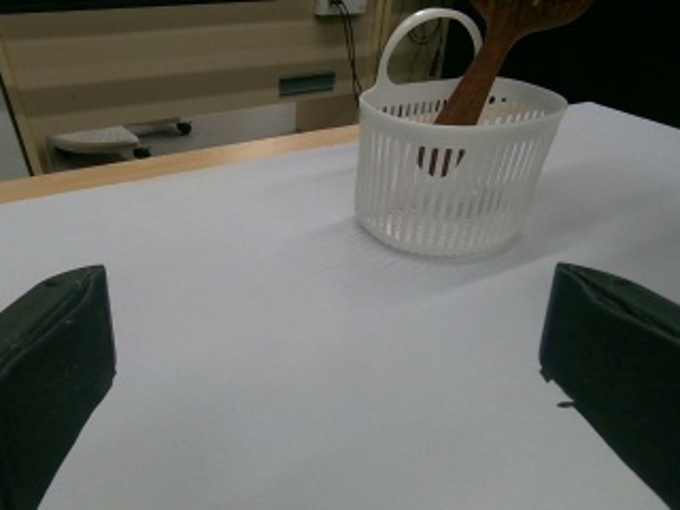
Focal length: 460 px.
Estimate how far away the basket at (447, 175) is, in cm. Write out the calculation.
Actual size: about 12.0 cm
Edges: (362, 105), (539, 172)
Size in pixels = sqrt((539 - 362)^2 + (172 - 105)^2) = 189 px
Depth = focal length * actual size / size in pixels = 460 * 12.0 / 189 = 29.2 cm
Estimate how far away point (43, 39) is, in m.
1.178
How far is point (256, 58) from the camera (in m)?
1.439
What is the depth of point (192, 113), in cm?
146.2
